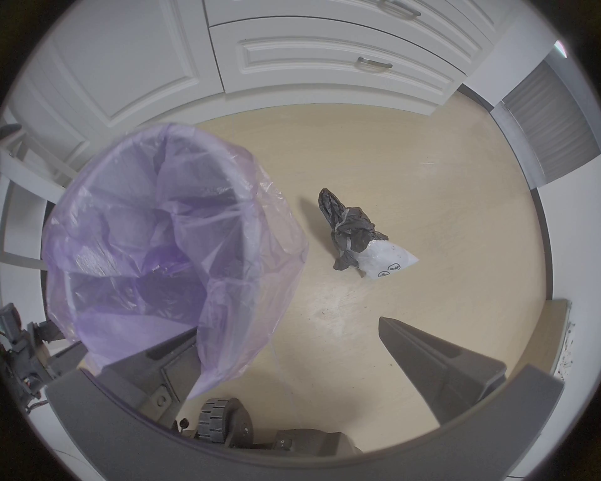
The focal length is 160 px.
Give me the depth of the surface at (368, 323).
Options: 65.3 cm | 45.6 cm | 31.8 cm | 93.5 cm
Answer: 31.8 cm
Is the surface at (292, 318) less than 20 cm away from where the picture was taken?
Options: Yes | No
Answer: No
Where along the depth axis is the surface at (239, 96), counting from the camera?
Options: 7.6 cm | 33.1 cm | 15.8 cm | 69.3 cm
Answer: 33.1 cm
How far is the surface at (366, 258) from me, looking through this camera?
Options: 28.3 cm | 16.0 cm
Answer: 28.3 cm
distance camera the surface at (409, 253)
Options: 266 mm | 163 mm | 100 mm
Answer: 266 mm
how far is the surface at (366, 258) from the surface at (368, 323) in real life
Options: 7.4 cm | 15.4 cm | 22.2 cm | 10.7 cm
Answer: 15.4 cm
